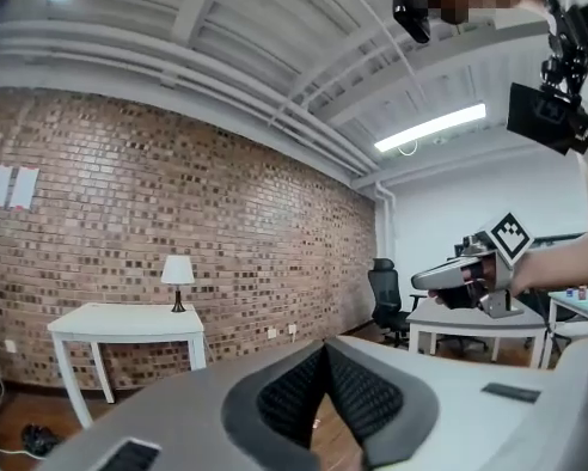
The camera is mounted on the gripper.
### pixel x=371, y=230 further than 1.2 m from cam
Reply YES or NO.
YES

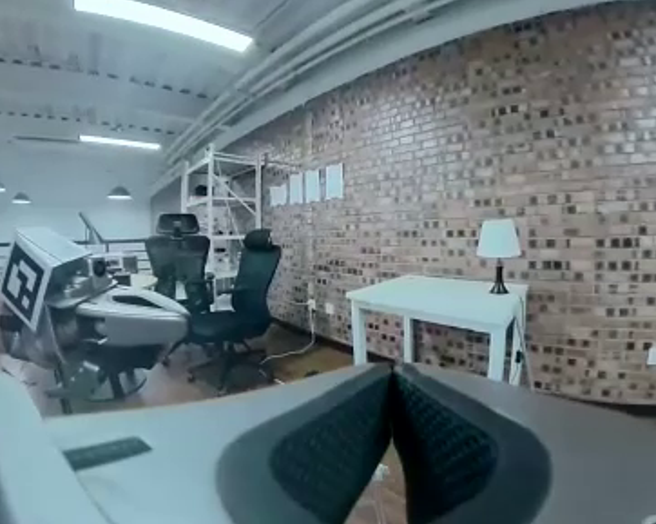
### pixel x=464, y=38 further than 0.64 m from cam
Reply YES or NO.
YES

